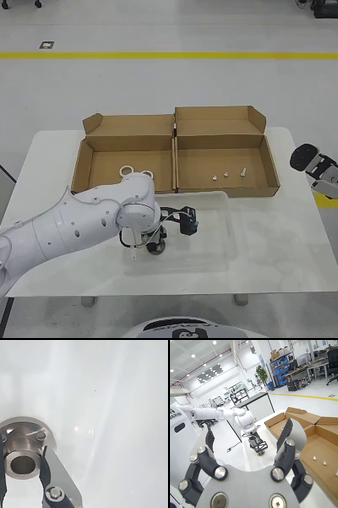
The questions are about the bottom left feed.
Tell me which of point (72, 435) and the flanged bushing at (20, 464) is more distant from the lens. Use a full sentence.
=> Of point (72, 435) and the flanged bushing at (20, 464), the one sitting further away is point (72, 435).
Tell me which of point (134, 397) and point (56, 371) is more distant from the lens. Use a full sentence.
=> Of point (134, 397) and point (56, 371), the one sitting further away is point (134, 397).
Tell me which of point (68, 394) and point (32, 489) is more distant from the lens. Use a full sentence.
=> Of point (68, 394) and point (32, 489), the one sitting further away is point (32, 489).
Tell me which of point (108, 343) and point (132, 480) is more distant from the lens. Use a full sentence.
=> Of point (108, 343) and point (132, 480), the one sitting further away is point (132, 480).
